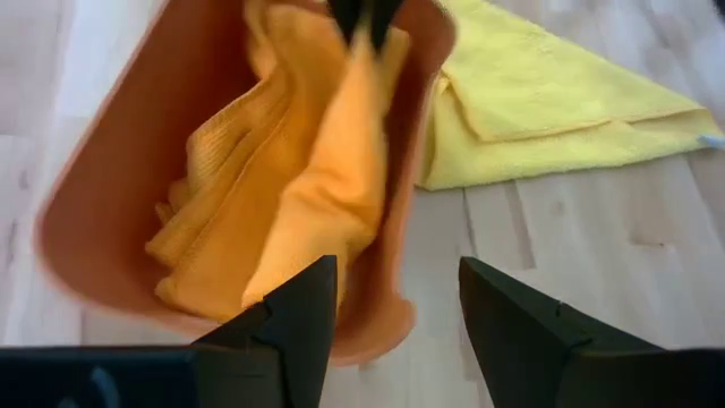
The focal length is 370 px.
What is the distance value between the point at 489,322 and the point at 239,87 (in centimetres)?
22.6

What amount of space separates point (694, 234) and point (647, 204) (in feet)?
0.149

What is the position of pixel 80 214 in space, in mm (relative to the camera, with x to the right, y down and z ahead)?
(-117, 3, 149)

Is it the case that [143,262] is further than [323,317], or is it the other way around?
[143,262]

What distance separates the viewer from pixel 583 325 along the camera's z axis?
6.4 cm

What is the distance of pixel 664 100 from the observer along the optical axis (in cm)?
33.0

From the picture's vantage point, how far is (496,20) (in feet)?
1.061

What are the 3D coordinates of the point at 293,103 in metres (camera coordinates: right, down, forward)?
(-0.043, -0.062, 0.218)

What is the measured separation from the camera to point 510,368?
7.6 centimetres

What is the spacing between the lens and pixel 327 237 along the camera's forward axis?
190 mm

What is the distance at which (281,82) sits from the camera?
0.686 feet

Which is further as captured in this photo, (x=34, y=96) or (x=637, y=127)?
(x=637, y=127)

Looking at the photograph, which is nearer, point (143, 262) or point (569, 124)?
point (143, 262)

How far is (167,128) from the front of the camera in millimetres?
197

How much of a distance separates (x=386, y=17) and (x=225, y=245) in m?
0.142

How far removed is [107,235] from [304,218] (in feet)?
0.294

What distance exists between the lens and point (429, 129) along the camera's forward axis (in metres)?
0.268

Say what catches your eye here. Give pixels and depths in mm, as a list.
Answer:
- salmon basket (125, 159): 170 mm
